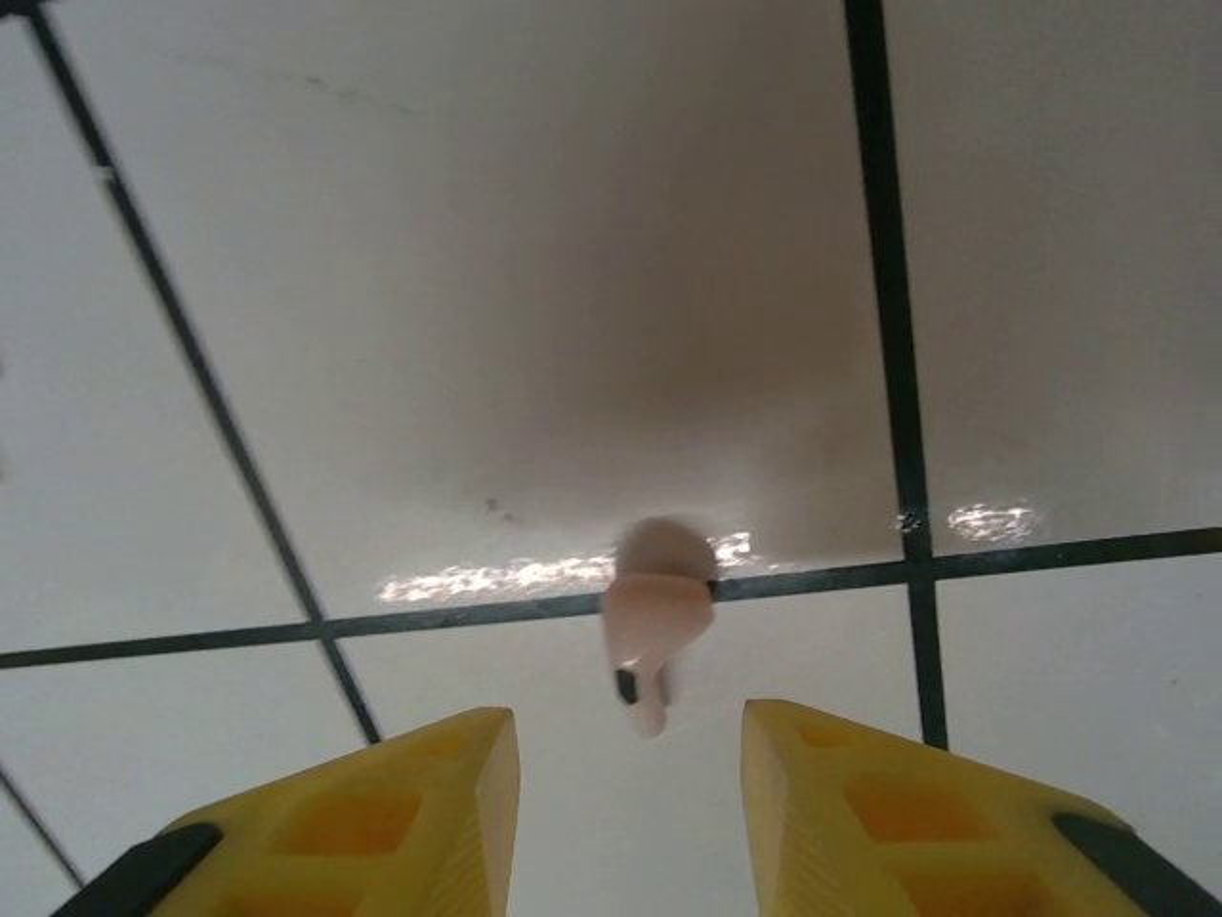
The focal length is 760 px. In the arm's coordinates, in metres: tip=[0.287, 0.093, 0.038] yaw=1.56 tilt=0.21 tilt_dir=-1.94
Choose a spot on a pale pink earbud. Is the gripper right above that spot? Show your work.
Pale pink earbud: pixel (655, 616)
Spot straight below the gripper: (653, 643)
Offset right in the picture ≈ 0.000 m
Offset up in the picture ≈ 0.004 m
Picture right, in the arm's axes = (cos(yaw), sin(yaw)) = (cos(1.56), sin(1.56)) = (0.011, 1.000)
Picture up, in the arm's axes = (-sin(yaw), cos(yaw)) = (-1.000, 0.011)
Move = offset right × picture right + offset up × picture up = 0.000 × (0.011, 1.000) + 0.004 × (-1.000, 0.011) = (-0.004, 0.000) m
Goal = tip + move = (0.287, 0.093) + (-0.004, 0.000) = (0.283, 0.093) m
Distance to move = √((-0.004)² + 0.000²) = 0.004 m
Lined up (within 0.02 m)? 0.004 < 0.02, so yes
